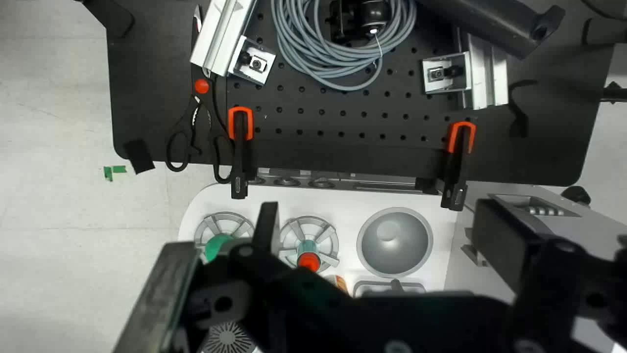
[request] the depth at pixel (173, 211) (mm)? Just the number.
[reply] 1175
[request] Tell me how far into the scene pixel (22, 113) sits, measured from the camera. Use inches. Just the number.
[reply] 42.3
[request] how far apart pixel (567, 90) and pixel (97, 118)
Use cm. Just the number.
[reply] 118.3
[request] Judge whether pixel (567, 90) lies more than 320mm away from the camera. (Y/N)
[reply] Y
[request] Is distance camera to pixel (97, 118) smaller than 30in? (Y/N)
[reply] N
